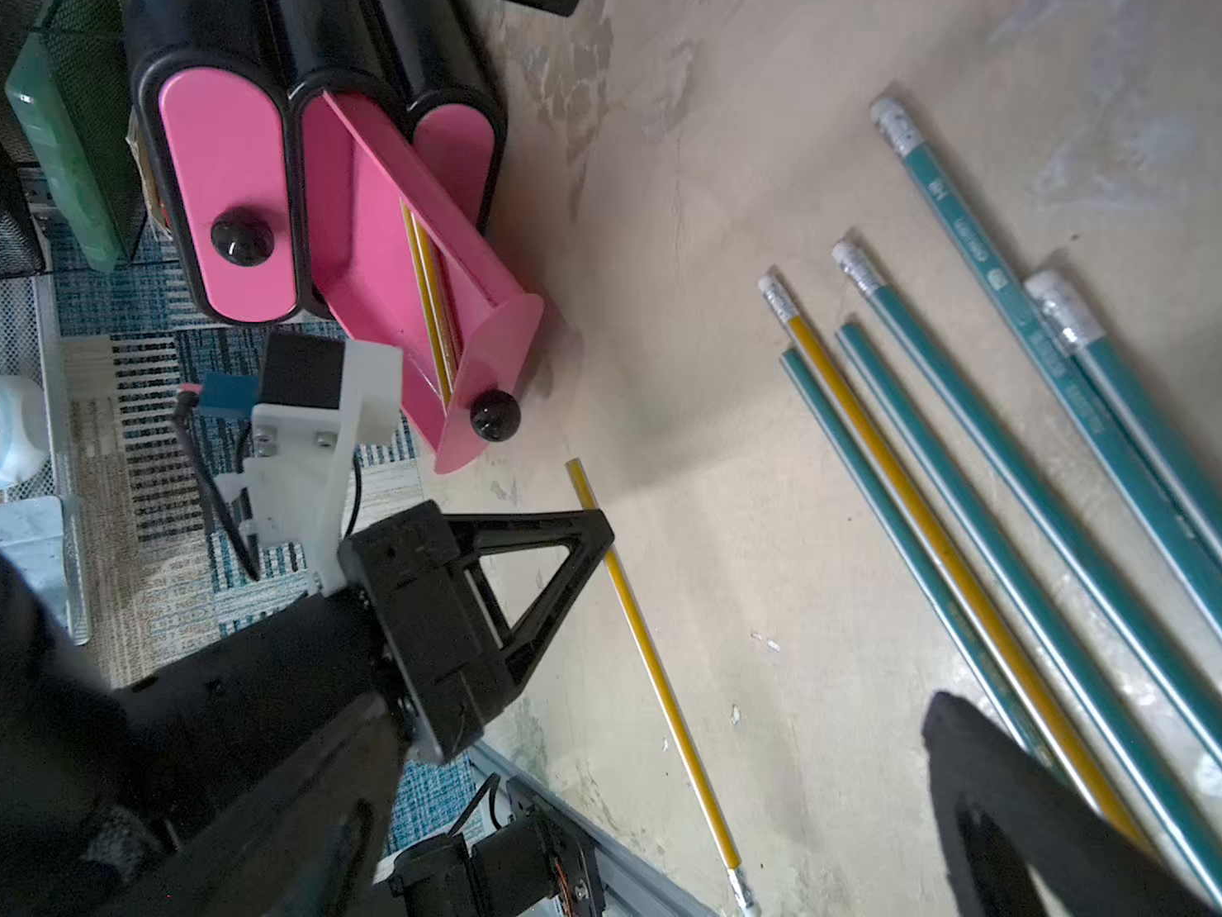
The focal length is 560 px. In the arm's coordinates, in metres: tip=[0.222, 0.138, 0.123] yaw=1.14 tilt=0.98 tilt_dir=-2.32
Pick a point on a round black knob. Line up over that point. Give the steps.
Round black knob: pixel (241, 237)
Where the gripper would land: (983, 563)
Offset right in the picture: about -0.347 m
Offset up in the picture: about 0.099 m
Picture right, in the arm's axes = (cos(yaw), sin(yaw)) = (cos(1.14), sin(1.14)) = (0.418, 0.909)
Picture up, in the arm's axes = (-sin(yaw), cos(yaw)) = (-0.909, 0.418)
Move = offset right * picture right + offset up * picture up = -0.347 * (0.418, 0.909) + 0.099 * (-0.909, 0.418) = (-0.235, -0.274) m
Goal = tip + move = (0.222, 0.138) + (-0.235, -0.274) = (-0.013, -0.136) m
Distance to move = sqrt((-0.235)^2 + (-0.274)^2) = 0.361 m
Lined up to begin with (within 0.02 m)? 0.361 >= 0.02, so no
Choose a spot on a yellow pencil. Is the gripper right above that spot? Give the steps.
Yellow pencil: pixel (643, 646)
Where the gripper would land: (983, 563)
Offset right in the picture: about -0.174 m
Offset up in the picture: about -0.115 m
Picture right, in the arm's axes = (cos(yaw), sin(yaw)) = (cos(1.14), sin(1.14)) = (0.418, 0.909)
Picture up, in the arm's axes = (-sin(yaw), cos(yaw)) = (-0.909, 0.418)
Move = offset right * picture right + offset up * picture up = -0.174 * (0.418, 0.909) + (-0.115) * (-0.909, 0.418) = (0.032, -0.206) m
Goal = tip + move = (0.222, 0.138) + (0.032, -0.206) = (0.254, -0.068) m
Distance to move = sqrt(0.032^2 + (-0.206)^2) = 0.208 m
Lined up (within 0.02 m)? 0.208 >= 0.02, so no
